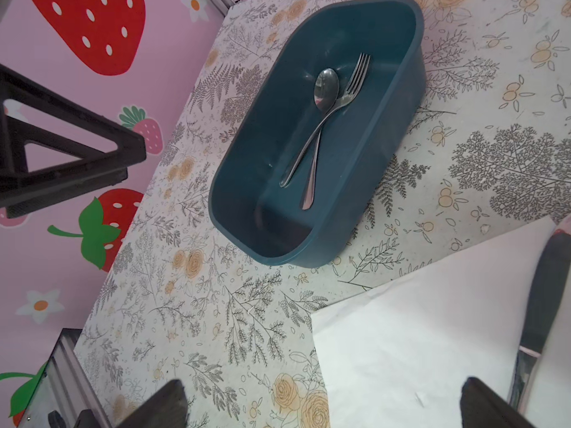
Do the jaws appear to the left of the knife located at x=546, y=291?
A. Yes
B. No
A. Yes
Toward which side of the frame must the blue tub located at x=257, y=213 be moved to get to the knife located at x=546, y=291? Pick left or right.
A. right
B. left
A. right
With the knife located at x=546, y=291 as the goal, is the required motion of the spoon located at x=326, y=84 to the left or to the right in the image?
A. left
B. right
B. right
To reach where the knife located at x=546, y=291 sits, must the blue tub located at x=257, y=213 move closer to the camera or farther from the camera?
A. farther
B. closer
B. closer
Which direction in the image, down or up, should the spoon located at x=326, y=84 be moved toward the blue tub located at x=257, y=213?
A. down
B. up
A. down
